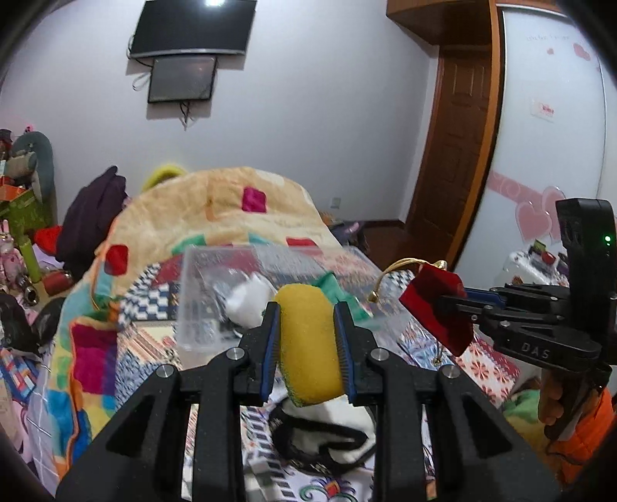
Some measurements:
Input: Work out how far the white-and-black cloth at (327, 428) is from the camera's viewpoint.
Output: Somewhere near 6.2 inches.
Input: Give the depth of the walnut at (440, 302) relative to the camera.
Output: I can't answer that: there isn't a walnut in the photo.
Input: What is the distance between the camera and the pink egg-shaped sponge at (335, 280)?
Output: No pink egg-shaped sponge in view, so I can't say.
Input: Locate the yellow sponge and estimate the distance from the camera (inches).
Output: (308, 347), 3.8 inches
Input: Work out how far point (344, 189) is from the camera's viewpoint.
Output: I'd say 75.3 inches.
Input: Next: point (508, 304) or point (324, 376), which is closer to the camera?
Output: Point (324, 376) is the nearer one.
